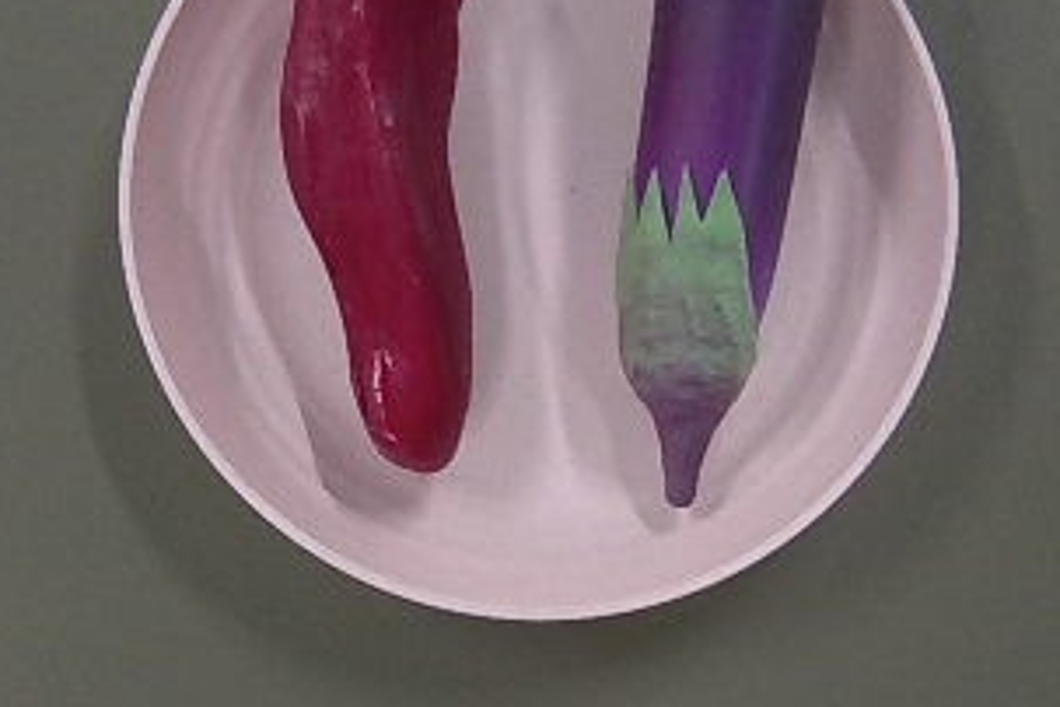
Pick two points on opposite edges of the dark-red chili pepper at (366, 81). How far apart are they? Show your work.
Actual size ~ 4.0 cm
Endpoints: (285, 75), (453, 89)
Size in pixels = sqrt((453 - 285)**2 + (89 - 75)**2) = 169 px
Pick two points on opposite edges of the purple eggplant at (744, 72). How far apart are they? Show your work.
Actual size ~ 3.6 cm
Endpoints: (649, 61), (808, 81)
Size in pixels = sqrt((808 - 649)**2 + (81 - 61)**2) = 160 px
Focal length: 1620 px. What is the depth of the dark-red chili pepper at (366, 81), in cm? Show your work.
Distance from the camera = focal length * actual size / size in pixels = 1620 * 4.0 / 169 = 38.3 cm
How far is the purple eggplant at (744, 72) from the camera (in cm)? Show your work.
Distance from the camera = focal length * actual size / size in pixels = 1620 * 3.6 / 160 = 36.5 cm
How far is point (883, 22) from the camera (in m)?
0.39
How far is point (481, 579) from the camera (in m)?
0.39
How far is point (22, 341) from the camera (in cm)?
41.3
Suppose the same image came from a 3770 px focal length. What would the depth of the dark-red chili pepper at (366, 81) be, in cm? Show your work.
Distance from the camera = focal length * actual size / size in pixels = 3770 * 4.0 / 169 = 89.2 cm
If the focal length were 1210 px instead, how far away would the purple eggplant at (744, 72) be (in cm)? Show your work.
Distance from the camera = focal length * actual size / size in pixels = 1210 * 3.6 / 160 = 27.2 cm
